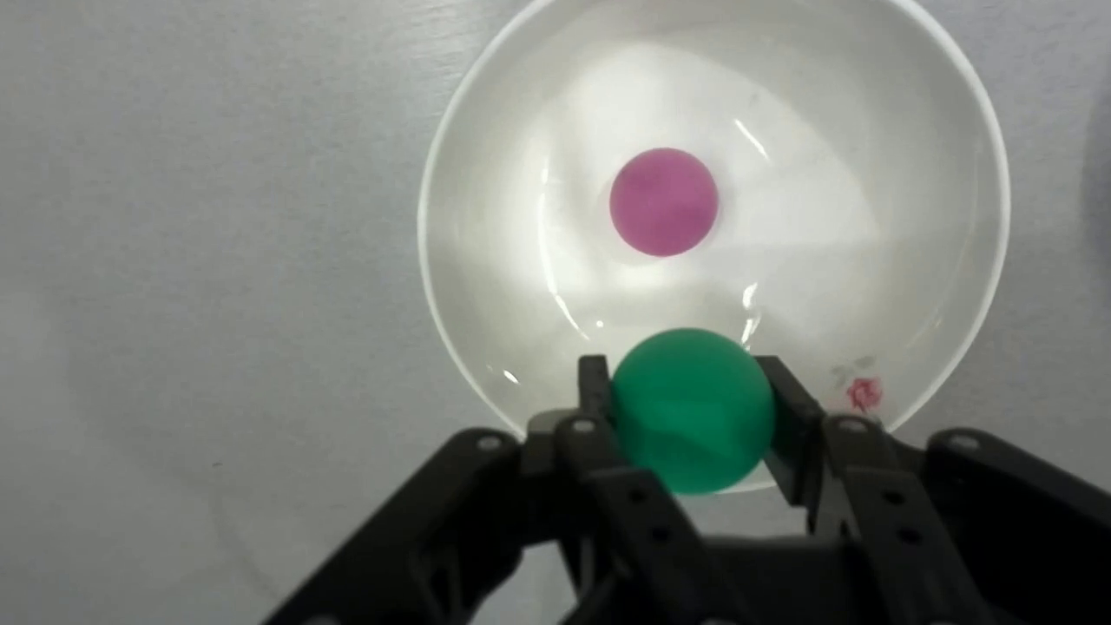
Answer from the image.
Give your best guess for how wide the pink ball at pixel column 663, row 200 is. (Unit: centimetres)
3.9 cm
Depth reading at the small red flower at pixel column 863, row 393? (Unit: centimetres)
22.1 cm
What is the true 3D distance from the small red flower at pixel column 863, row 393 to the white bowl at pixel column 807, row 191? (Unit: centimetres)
7.7 cm
